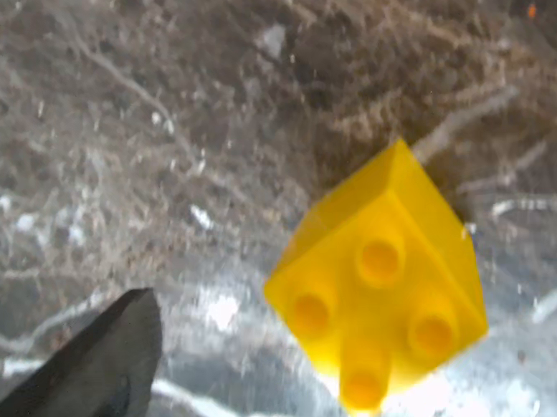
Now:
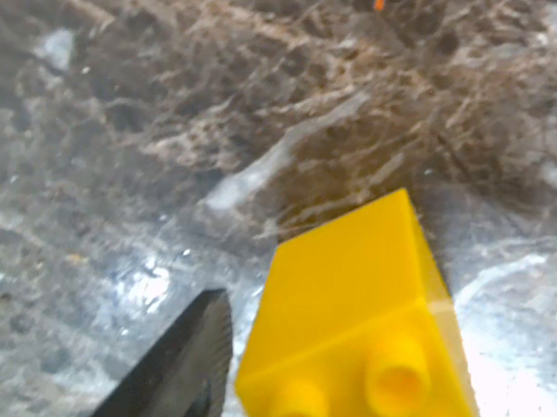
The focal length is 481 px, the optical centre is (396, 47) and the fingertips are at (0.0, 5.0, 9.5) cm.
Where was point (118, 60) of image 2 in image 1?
[318, 51]
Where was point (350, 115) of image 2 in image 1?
[502, 106]
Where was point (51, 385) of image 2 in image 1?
[241, 323]
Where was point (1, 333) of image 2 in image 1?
[207, 273]
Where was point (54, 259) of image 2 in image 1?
[254, 213]
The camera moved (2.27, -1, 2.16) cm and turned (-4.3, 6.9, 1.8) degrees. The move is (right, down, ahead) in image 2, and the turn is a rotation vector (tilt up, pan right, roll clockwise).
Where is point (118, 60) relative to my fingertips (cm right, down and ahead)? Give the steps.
Same point in image 1: (318, 51)
Lens distortion: small
Without the rotation = (318, 51) rotated by (4.3, -6.9, -1.8) degrees = (256, 18)
Parallax in x = 256 - 118 = 138 px
Pixels from centre = 256 - 396 = -140 px
Depth = (focal length · move right - pixels from centre · move ahead) / parallax = (481 · 2.27 - (-140) · 2.16) / 138 = (1091.87 - (-302.4)) / 138 = 1394.27 / 138 = 10.1 cm
Right of the camera = (x - centre x) · depth / focal length = (118 - 396) · 10.1 / 481 = -5.8 cm
Down from the camera = (y - centre y) · depth / focal length = (60 - 47) · 10.1 / 481 = 0.3 cm
From the fingertips = (right, down, depth) - fingertips = (-5.8, 0.3, 10.1) - (0.0, 5.0, 9.5) = (-5.8, -4.7, 0.6) cm
Would the fingertips close on that exact spot? no
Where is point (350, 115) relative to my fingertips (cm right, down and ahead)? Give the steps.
Same point in image 1: (502, 106)
Lens distortion: small
Without the rotation = (502, 106) rotated by (4.3, -6.9, -1.8) degrees = (443, 66)
Parallax in x = 443 - 350 = 93 px
Pixels from centre = 443 - 396 = 47 px
Depth = (focal length · move right - pixels from centre · move ahead) / parallax = (481 · 2.27 - 47 · 2.16) / 93 = (1091.87 - 101.52) / 93 = 990.35 / 93 = 10.6 cm
Right of the camera = (x - centre x) · depth / focal length = (350 - 396) · 10.6 / 481 = -1.0 cm
Down from the camera = (y - centre y) · depth / focal length = (115 - 47) · 10.6 / 481 = 1.5 cm
From the fingertips = (right, down, depth) - fingertips = (-1.0, 1.5, 10.6) - (0.0, 5.0, 9.5) = (-1.0, -3.5, 1.1) cm
Would the fingertips close on that exact spot? no
